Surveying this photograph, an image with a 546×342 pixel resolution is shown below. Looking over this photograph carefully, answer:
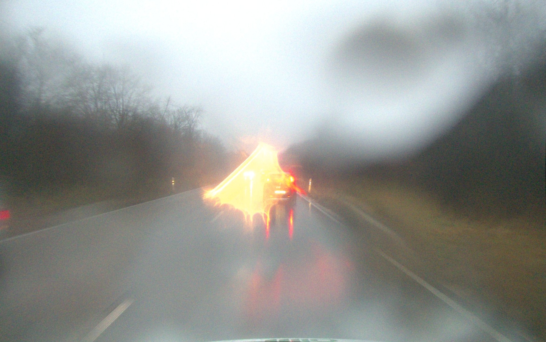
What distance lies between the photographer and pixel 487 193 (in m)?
15.7

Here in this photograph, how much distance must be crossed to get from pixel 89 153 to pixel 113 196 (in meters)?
2.57

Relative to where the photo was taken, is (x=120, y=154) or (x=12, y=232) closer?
(x=12, y=232)

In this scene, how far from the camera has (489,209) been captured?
48.9 ft

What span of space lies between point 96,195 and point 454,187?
57.9 ft

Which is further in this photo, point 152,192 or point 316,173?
point 152,192

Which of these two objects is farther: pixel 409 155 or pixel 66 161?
pixel 409 155

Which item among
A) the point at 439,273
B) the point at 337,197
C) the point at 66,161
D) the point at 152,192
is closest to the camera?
the point at 439,273

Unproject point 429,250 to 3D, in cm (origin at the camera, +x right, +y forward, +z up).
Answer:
(290, 875, -150)

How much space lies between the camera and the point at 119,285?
6009mm

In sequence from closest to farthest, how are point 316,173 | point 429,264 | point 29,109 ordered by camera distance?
point 429,264 < point 29,109 < point 316,173

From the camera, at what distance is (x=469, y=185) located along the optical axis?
1752 cm

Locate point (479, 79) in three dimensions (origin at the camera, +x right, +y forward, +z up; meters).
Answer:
(7.90, 17.92, 3.31)

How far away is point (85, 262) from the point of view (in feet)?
21.8

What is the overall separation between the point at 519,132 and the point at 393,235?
40.0ft

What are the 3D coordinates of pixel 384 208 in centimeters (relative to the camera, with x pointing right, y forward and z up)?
(486, 2092, -173)

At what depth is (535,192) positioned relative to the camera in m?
13.4

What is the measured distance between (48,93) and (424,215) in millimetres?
20322

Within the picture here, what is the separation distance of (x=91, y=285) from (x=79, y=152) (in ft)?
69.3

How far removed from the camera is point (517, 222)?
13.1 meters

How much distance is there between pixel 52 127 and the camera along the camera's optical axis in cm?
2167

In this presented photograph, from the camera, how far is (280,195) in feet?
71.7

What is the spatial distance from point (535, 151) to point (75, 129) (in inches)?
857
